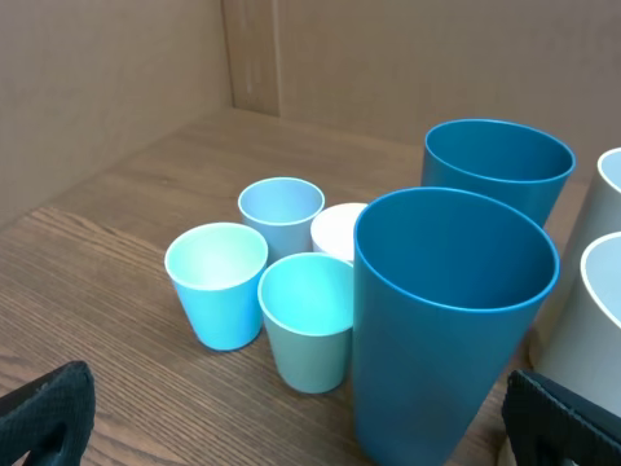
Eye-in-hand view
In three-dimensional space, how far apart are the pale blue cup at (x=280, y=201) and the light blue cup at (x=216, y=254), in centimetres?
roughly 9.0 centimetres
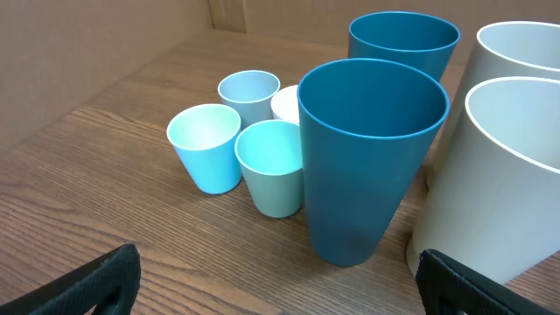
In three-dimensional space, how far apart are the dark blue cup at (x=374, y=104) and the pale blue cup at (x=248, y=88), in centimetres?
roughly 20.7 centimetres
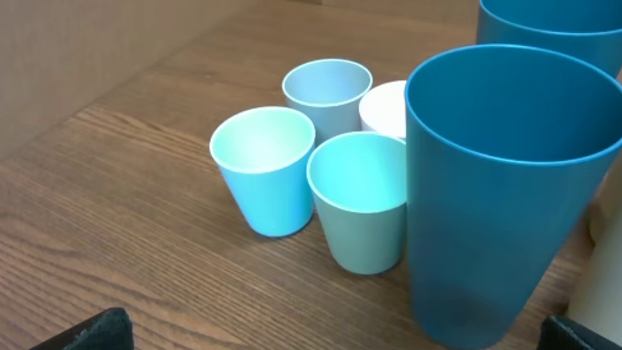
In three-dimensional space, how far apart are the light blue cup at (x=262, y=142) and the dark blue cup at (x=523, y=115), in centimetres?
roughly 19.9 centimetres
